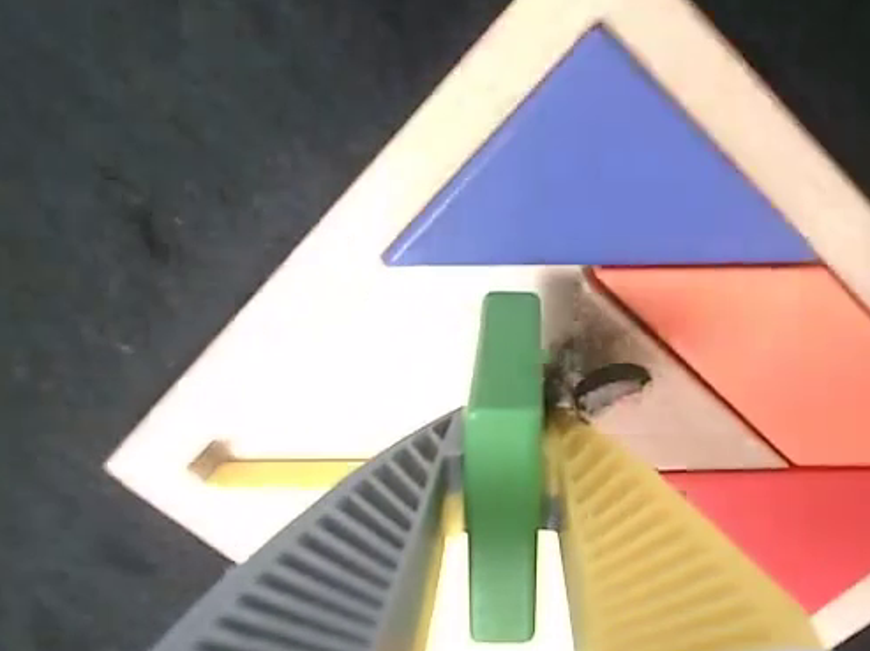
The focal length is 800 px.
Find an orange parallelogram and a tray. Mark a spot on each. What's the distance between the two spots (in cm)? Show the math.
Orange parallelogram: at (775, 366), depth ≈ 13.1 cm
Tray: at (299, 410), depth ≈ 13.7 cm
Gap in the image plane ≈ 8.0 cm
Depth gap = 13.7 - 13.1 = 0.6 cm
Total distance = sqrt(gap in the image plane^2 + depth gap^2) = sqrt(8.0^2 + 0.6^2) = 8.0 cm
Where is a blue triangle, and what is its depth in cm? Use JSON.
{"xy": [599, 172], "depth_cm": 11.9}
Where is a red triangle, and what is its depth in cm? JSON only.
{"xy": [828, 516], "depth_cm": 14.1}
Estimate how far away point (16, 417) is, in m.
0.14
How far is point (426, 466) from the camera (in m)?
0.11
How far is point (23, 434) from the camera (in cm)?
14.2
